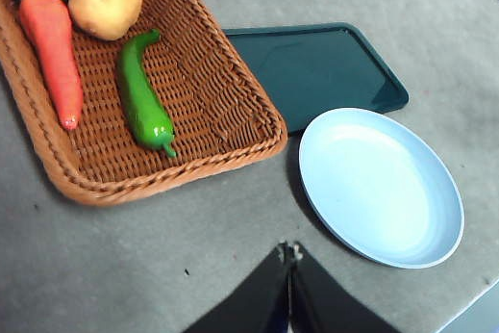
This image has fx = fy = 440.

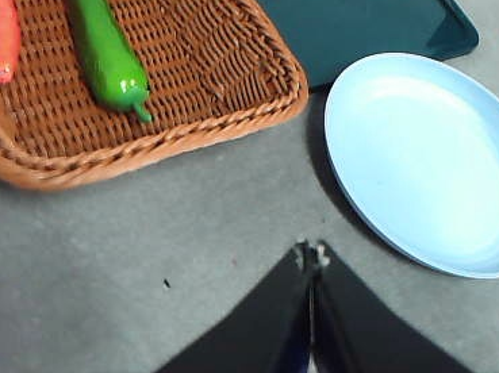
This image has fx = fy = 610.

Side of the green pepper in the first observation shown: left.
